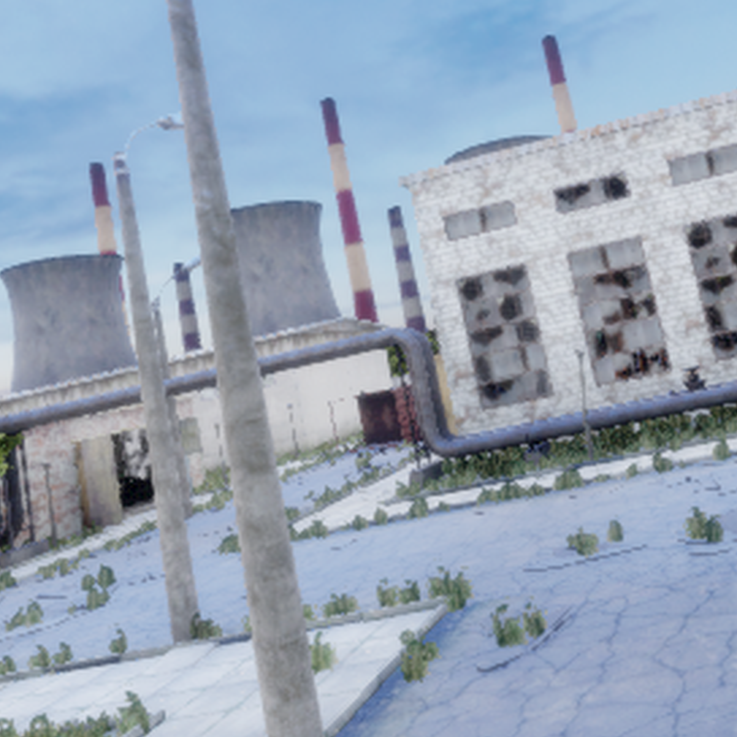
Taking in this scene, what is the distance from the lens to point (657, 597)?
12304mm

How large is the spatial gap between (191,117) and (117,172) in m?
8.81

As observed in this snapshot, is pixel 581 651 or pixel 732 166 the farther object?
pixel 732 166

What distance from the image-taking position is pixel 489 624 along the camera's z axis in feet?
42.8

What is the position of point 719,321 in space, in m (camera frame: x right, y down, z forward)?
(20.35, -2.67, 47.59)

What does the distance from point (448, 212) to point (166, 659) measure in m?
21.3

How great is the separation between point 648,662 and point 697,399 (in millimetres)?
17720

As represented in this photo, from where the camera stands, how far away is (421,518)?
79.0 feet

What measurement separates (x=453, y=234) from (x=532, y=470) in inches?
571

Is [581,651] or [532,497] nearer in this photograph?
[581,651]

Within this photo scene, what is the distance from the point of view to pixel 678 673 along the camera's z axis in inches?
379

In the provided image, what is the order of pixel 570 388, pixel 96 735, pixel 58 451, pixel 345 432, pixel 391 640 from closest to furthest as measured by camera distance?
pixel 96 735 → pixel 391 640 → pixel 570 388 → pixel 58 451 → pixel 345 432

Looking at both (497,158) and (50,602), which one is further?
(497,158)

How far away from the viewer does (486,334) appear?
129ft

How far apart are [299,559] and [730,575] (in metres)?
12.5

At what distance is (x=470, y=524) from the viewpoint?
21490 millimetres

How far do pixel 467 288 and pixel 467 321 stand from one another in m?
4.35

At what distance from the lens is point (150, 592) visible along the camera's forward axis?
77.7 feet

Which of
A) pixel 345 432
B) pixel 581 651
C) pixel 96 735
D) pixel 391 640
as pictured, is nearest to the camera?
pixel 581 651

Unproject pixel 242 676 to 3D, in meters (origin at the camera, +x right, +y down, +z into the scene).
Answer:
(-1.60, 4.27, 14.34)

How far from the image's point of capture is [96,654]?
60.6 ft

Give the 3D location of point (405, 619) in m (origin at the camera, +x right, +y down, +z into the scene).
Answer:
(0.77, 3.81, 14.89)

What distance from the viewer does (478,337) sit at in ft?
125
